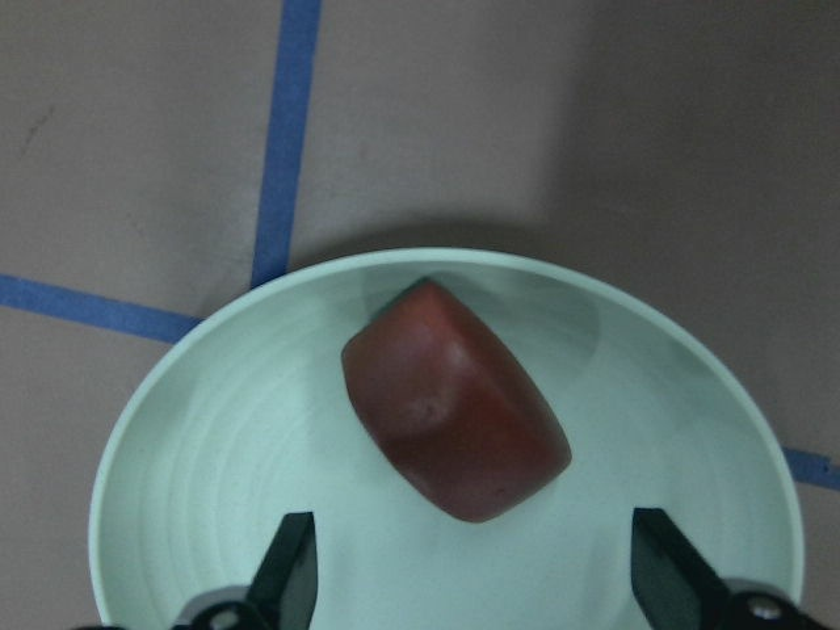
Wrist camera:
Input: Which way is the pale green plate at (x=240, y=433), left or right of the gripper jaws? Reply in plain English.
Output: It's left for the pale green plate.
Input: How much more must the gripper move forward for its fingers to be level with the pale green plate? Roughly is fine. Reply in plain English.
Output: Still 1 inch.
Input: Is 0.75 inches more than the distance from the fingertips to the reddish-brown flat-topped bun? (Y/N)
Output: N
